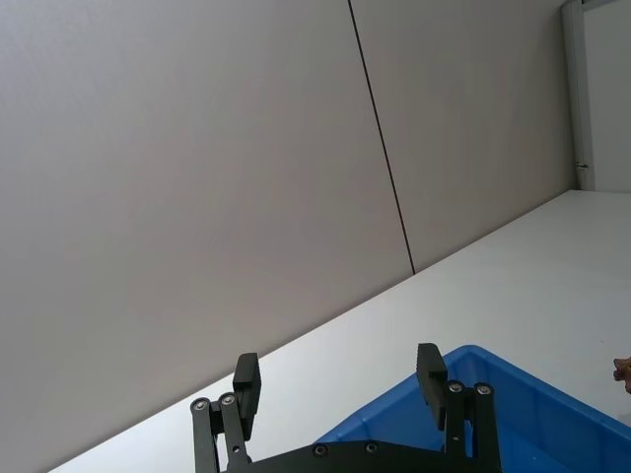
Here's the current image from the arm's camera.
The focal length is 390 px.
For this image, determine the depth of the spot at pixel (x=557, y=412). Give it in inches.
10.7 in.

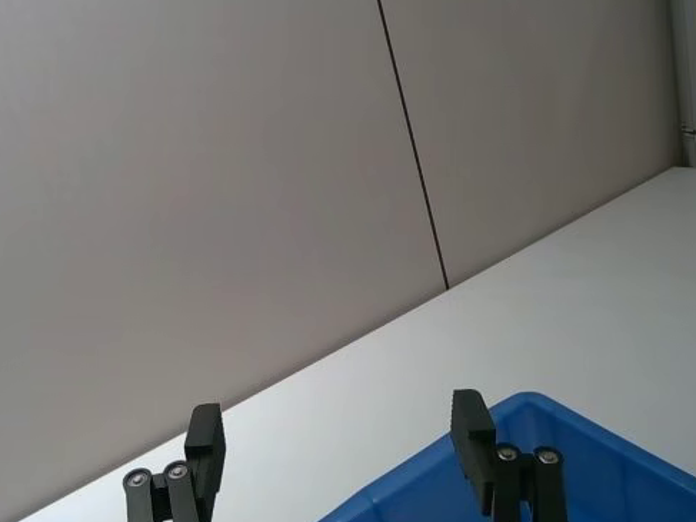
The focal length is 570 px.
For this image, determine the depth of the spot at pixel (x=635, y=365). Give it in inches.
18.6 in.

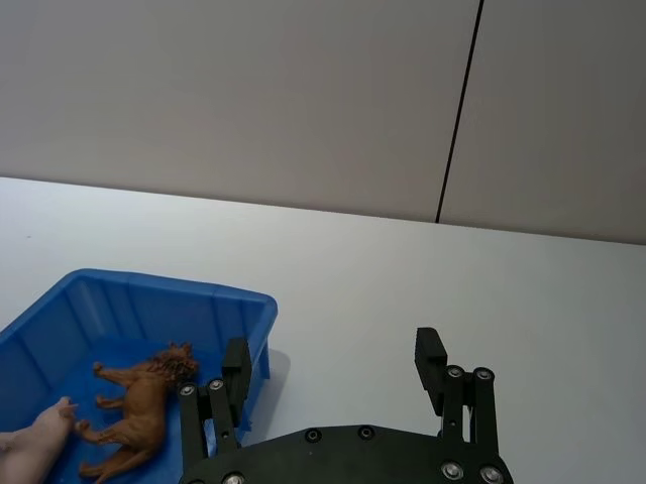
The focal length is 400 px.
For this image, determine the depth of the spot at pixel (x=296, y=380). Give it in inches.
12.9 in.

